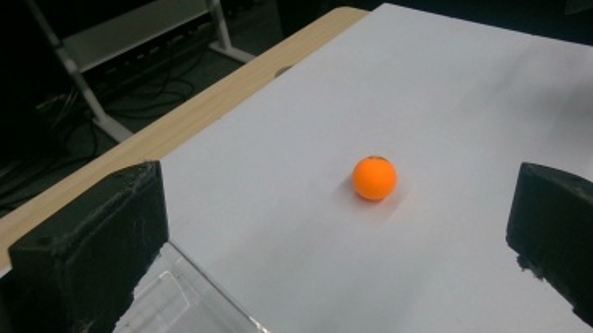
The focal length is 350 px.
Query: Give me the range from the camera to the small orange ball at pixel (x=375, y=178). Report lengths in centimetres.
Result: 31 centimetres
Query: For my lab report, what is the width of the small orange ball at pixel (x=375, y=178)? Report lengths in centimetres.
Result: 4 centimetres
